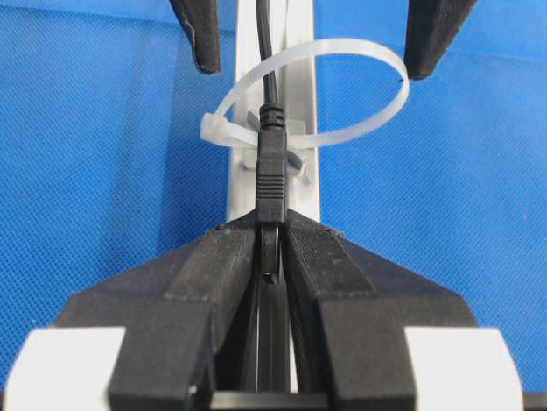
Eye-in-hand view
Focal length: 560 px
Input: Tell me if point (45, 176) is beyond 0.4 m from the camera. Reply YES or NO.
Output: NO
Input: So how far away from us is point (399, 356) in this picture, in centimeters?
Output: Roughly 6.4 cm from the viewpoint.
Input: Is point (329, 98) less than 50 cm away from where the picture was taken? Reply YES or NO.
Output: YES
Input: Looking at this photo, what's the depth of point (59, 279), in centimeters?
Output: Roughly 17.9 cm from the viewpoint.
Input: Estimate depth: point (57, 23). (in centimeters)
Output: Approximately 22.9 cm.
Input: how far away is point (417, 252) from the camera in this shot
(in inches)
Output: Approximately 8.0 in.
